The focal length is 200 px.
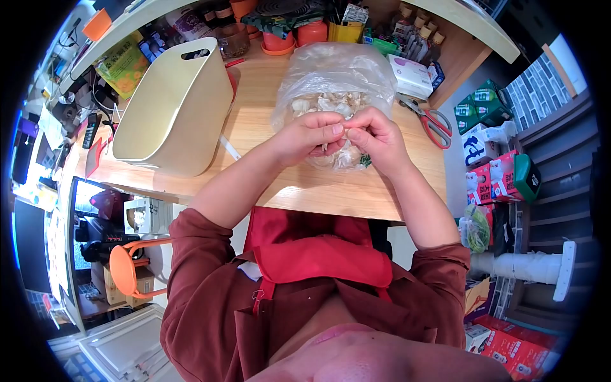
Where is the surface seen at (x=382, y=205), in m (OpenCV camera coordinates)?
(0.139, 0.019, 0.343)

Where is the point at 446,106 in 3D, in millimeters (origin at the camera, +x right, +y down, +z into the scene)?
(1209, -762, 1246)

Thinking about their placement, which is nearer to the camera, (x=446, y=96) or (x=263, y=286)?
(x=263, y=286)

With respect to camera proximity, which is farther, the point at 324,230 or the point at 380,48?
the point at 324,230

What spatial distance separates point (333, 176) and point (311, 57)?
24.4 cm

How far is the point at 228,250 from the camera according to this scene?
29.8cm

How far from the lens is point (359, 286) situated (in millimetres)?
221

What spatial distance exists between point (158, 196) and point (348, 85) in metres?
1.20

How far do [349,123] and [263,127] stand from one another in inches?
7.86

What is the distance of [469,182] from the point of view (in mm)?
1066

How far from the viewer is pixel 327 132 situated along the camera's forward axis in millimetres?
238

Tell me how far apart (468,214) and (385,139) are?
43.97 inches

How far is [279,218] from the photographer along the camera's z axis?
575 millimetres

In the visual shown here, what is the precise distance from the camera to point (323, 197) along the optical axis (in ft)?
1.13

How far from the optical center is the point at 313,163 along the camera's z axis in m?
0.35

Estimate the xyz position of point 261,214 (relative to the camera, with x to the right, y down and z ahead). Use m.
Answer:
(-0.139, 0.060, 0.579)

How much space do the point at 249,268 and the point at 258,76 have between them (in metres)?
0.41

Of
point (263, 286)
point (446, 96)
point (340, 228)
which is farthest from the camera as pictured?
point (340, 228)

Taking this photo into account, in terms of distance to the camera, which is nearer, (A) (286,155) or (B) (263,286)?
(B) (263,286)

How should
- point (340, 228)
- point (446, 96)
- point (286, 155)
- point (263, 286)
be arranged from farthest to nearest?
1. point (340, 228)
2. point (446, 96)
3. point (286, 155)
4. point (263, 286)

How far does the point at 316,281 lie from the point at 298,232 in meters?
0.38

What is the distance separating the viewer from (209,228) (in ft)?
0.88

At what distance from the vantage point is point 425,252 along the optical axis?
290 mm
